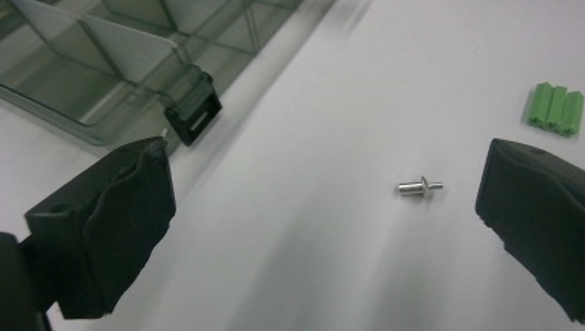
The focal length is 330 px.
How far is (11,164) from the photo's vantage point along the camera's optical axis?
173mm

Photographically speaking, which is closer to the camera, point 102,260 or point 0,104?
point 102,260

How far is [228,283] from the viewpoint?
0.13m

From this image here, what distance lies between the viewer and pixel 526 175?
0.07 m

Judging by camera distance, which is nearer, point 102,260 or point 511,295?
point 102,260

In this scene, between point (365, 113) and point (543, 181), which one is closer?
point (543, 181)

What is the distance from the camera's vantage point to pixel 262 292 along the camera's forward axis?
12.2cm

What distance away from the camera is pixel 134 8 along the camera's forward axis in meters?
0.18

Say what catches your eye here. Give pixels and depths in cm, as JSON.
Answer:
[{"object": "compartment box", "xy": [110, 67], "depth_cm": 18.5}, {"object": "pin", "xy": [420, 185], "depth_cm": 13.5}]

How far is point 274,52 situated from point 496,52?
0.12 m

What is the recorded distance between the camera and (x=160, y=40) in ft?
0.47

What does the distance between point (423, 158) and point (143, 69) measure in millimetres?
144

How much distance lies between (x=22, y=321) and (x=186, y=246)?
0.09 m

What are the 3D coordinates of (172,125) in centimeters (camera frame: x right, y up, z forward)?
(-5.3, 1.8, 14.8)

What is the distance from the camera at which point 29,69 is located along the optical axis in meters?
0.21

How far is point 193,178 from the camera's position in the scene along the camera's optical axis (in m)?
0.15

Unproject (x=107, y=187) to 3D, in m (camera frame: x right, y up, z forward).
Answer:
(-0.037, -0.004, 0.067)

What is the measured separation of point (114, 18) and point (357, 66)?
0.437ft
